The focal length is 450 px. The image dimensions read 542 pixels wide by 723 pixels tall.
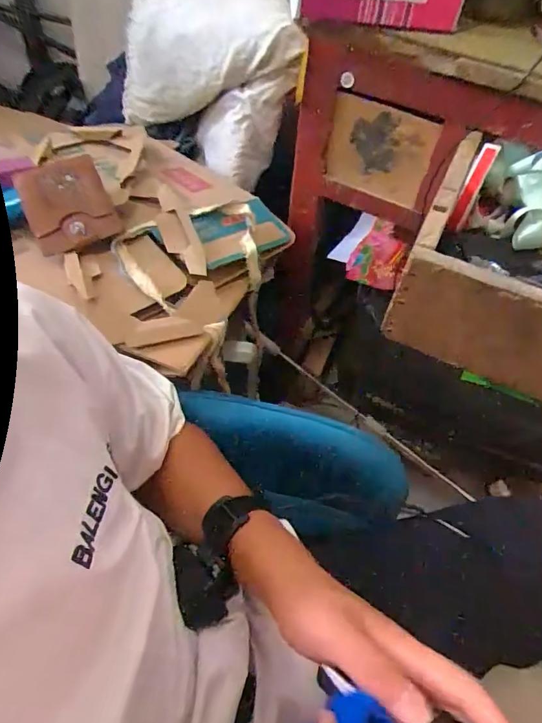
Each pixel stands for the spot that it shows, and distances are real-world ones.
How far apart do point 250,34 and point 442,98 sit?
394 millimetres

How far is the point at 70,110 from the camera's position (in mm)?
1067

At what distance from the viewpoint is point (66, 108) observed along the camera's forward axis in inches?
42.16

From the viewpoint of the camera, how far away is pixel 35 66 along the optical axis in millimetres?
1057

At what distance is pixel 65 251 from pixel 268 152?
434mm

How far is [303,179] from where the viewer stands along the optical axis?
65.7cm

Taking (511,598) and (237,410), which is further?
(511,598)

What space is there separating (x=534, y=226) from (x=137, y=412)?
428 mm

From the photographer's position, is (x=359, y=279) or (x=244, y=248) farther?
(x=359, y=279)

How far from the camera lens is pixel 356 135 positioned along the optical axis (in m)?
0.57

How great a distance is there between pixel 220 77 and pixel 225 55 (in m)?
0.03

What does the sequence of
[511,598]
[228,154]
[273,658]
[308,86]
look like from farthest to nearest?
[511,598], [228,154], [308,86], [273,658]

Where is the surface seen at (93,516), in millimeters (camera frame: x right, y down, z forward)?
(-107, 93, 274)

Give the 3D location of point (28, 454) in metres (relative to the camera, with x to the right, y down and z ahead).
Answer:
(-0.133, 0.051, 0.248)

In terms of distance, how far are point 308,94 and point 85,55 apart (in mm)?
711

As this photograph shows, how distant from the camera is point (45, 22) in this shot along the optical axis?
99.1 centimetres

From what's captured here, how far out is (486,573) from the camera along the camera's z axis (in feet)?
3.21

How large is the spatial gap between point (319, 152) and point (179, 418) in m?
0.41

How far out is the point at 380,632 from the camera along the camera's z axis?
26.1cm

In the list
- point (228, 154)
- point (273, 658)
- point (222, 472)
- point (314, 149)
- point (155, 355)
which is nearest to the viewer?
point (273, 658)

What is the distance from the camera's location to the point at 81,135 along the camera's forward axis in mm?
714

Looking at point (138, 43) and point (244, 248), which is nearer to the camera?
point (244, 248)

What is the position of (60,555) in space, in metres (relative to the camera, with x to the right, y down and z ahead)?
(-0.113, 0.104, 0.243)
